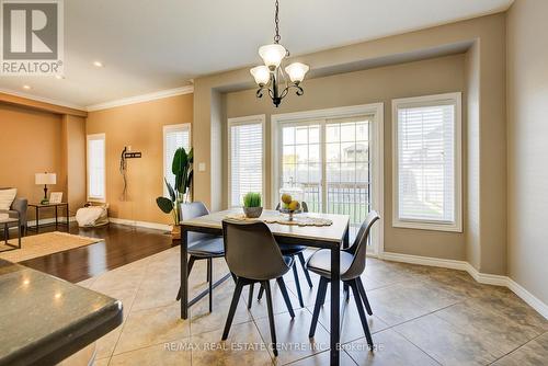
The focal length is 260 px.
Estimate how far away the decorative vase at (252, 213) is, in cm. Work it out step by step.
Edge pixels: (243, 211), (262, 210)
Real size: about 17.4 cm
Size in the image = sqrt((262 - 243)^2 + (211 - 210)^2) = 19 px
Depth = focal length * real size / size in the image = 260 * 17.4 / 19 = 238.1 cm
